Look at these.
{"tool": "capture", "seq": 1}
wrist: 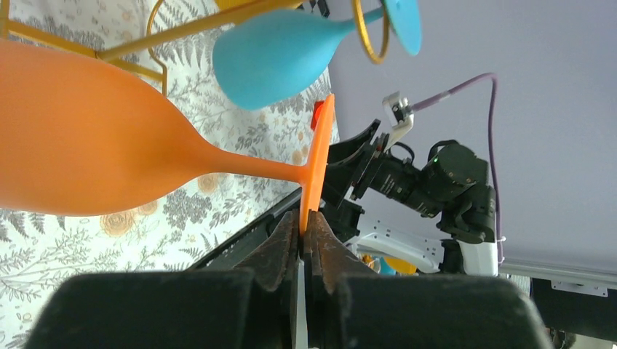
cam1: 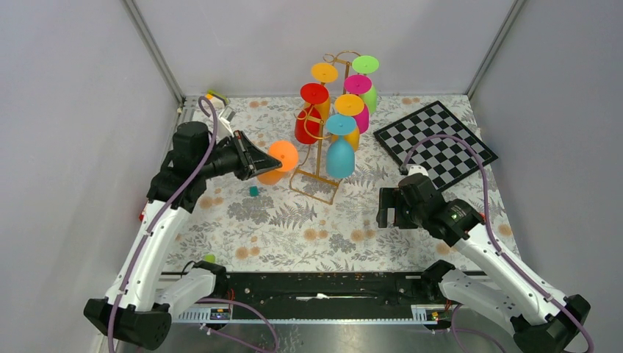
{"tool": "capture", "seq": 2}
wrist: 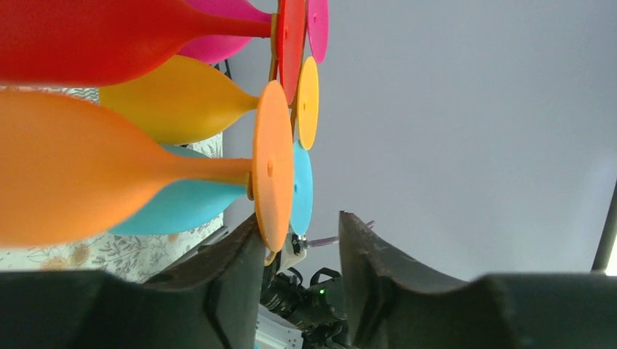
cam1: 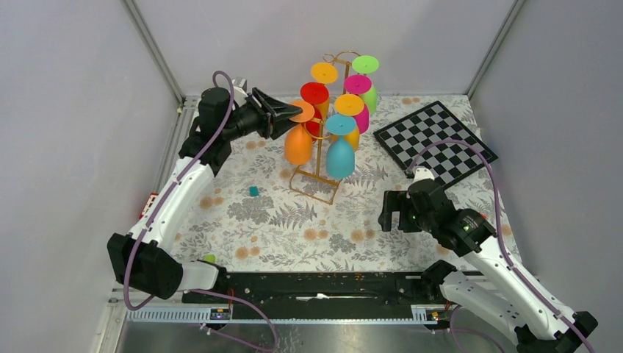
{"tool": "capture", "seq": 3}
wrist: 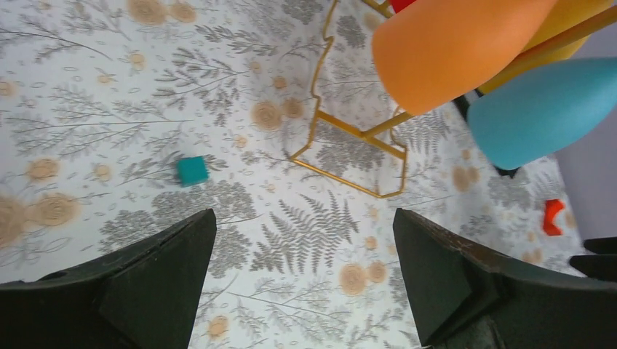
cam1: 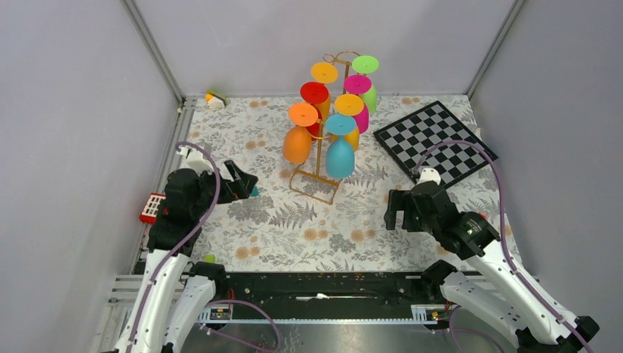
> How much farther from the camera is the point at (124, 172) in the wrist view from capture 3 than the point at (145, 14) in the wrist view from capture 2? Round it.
16cm
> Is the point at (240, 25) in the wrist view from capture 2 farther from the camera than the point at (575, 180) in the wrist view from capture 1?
no
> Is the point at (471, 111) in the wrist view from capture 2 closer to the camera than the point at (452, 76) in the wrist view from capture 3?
no
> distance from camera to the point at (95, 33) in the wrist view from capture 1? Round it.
roughly 36cm
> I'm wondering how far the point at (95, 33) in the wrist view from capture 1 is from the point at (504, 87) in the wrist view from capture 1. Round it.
roughly 76cm
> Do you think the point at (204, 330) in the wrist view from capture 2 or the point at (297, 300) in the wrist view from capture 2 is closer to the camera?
the point at (204, 330) in the wrist view from capture 2
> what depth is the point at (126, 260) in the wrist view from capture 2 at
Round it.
roughly 53cm
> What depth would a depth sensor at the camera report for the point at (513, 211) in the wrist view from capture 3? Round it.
roughly 61cm
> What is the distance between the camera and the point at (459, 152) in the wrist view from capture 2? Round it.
roughly 76cm
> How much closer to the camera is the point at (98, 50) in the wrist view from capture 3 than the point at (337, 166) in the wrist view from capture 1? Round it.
9cm
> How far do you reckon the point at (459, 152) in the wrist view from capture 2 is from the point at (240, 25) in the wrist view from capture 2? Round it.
roughly 71cm
